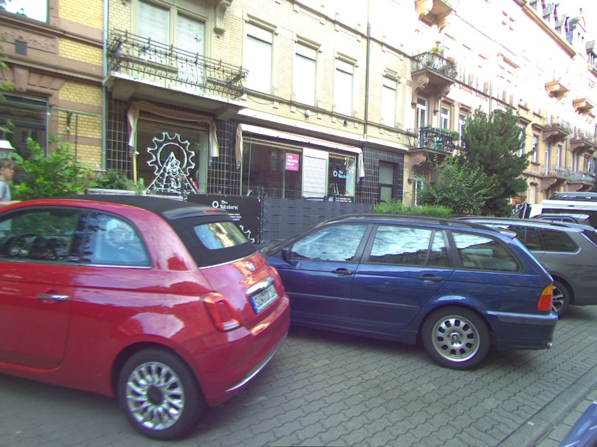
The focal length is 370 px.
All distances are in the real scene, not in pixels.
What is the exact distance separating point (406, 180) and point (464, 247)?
14483mm

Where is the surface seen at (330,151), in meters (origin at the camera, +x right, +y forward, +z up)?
(1.34, 15.05, 2.85)

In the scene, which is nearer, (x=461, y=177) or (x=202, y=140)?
(x=202, y=140)

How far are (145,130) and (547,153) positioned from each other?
3006 centimetres

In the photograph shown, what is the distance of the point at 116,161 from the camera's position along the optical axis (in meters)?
10.1

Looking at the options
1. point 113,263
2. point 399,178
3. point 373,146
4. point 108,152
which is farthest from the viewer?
point 399,178

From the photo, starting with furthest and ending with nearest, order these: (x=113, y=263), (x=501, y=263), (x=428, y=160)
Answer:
(x=428, y=160) → (x=501, y=263) → (x=113, y=263)

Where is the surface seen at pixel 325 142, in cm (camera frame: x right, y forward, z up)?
(107, 1467, 309)

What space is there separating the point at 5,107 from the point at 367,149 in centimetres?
1231

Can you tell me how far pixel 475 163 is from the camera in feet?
53.9

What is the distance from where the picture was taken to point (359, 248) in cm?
398

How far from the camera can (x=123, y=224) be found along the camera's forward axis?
2638 millimetres

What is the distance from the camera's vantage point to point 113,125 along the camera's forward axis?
10.1 m

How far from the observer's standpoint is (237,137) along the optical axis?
1225 cm

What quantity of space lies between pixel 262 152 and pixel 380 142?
20.0 ft

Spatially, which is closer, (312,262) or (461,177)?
(312,262)

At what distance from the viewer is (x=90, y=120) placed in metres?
9.87

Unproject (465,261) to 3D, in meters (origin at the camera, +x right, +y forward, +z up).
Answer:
(1.72, 3.76, -0.38)

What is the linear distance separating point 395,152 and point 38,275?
1647 cm

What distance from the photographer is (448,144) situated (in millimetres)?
20245

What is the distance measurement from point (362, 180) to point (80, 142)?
10.6 m

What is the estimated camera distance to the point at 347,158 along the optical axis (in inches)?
623

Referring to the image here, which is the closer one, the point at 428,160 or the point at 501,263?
the point at 501,263
